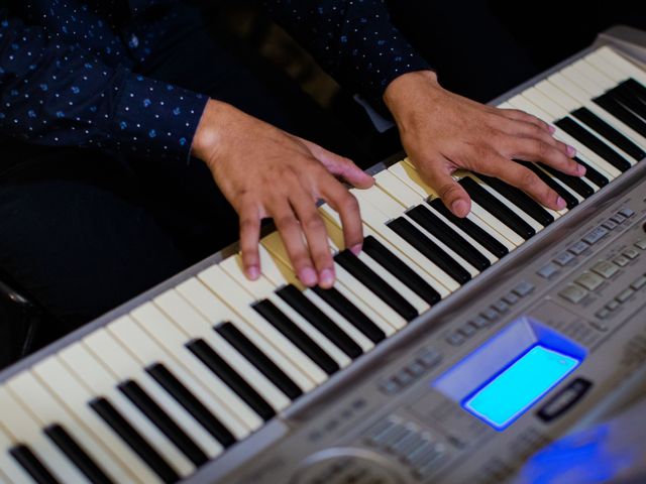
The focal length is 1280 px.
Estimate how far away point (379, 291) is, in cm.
101.8
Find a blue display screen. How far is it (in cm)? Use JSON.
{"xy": [520, 385], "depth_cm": 98.9}
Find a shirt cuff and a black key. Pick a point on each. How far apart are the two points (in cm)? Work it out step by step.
Shirt cuff: at (155, 118), depth: about 110.8 cm
Black key: at (230, 378), depth: about 95.0 cm
Gap across the image: about 22.2 cm
Depth gap = 110.8 - 95.0 = 15.8 cm
Total distance = sqrt(gap across the image^2 + depth gap^2) = sqrt(22.2^2 + 15.8^2) = 27.2 cm
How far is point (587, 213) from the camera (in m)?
1.122
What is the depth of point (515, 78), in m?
1.372
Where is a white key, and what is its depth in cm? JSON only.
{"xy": [143, 381], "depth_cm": 94.6}
